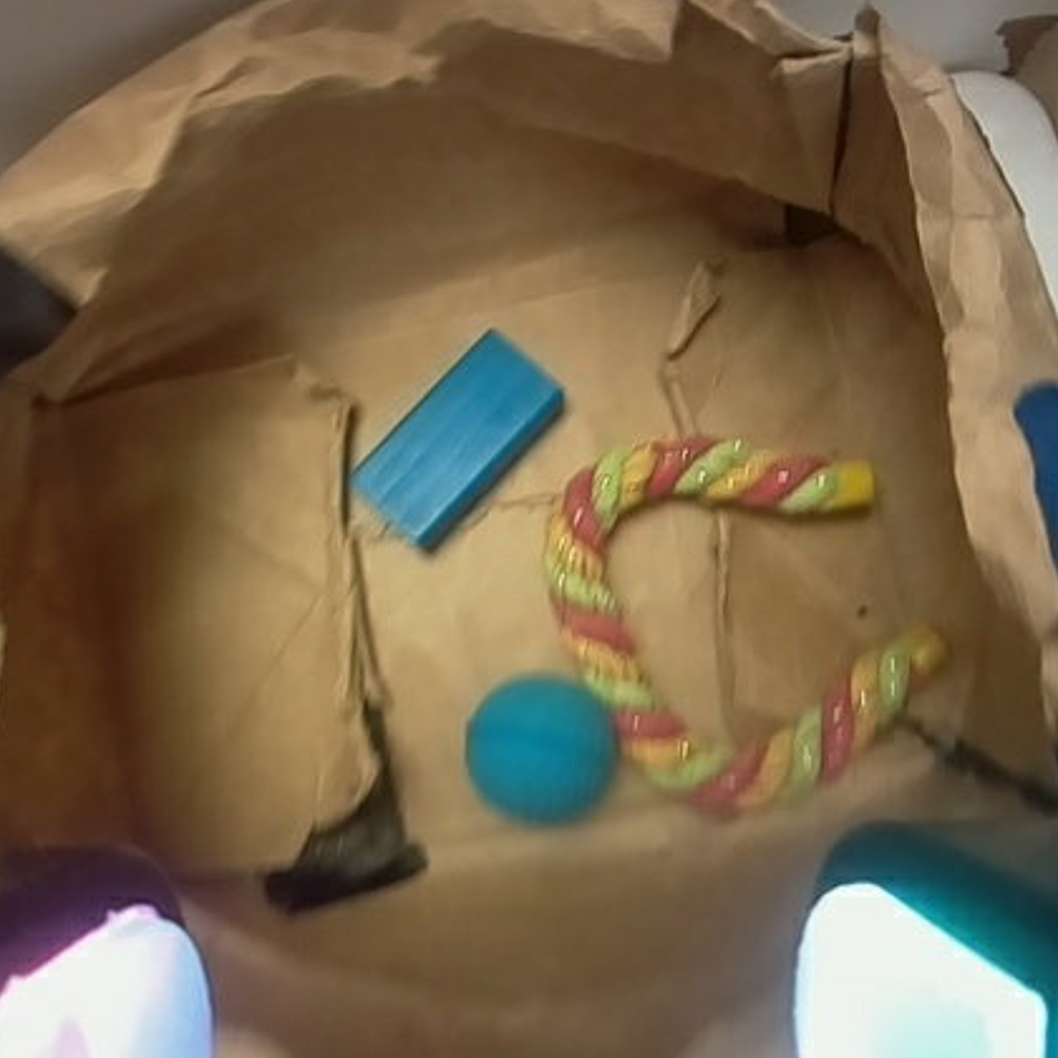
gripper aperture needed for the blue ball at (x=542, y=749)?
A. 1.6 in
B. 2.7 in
A. 1.6 in
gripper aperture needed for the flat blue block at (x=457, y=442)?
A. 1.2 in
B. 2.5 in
A. 1.2 in
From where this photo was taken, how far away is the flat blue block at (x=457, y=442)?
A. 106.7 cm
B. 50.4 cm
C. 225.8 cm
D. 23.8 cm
D. 23.8 cm
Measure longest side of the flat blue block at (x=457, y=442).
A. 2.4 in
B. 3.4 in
A. 2.4 in
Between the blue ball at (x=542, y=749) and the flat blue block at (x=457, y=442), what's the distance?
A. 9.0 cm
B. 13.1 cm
A. 9.0 cm
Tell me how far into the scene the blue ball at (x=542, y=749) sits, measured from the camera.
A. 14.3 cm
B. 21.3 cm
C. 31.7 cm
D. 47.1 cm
B. 21.3 cm
